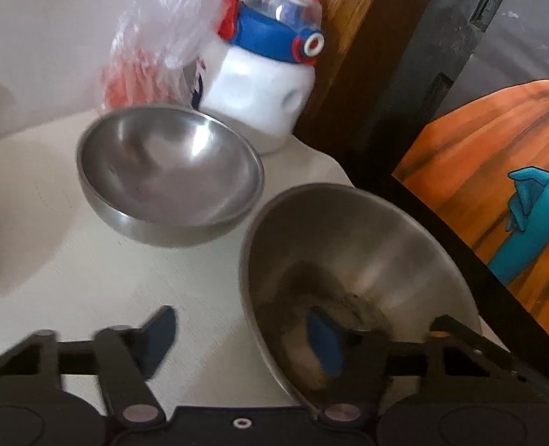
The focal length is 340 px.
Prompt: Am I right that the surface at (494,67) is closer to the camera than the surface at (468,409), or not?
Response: no

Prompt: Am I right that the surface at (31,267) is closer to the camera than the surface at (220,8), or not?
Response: yes

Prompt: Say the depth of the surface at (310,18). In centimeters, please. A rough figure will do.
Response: about 25 centimetres

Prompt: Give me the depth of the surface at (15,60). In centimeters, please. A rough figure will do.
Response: about 20 centimetres

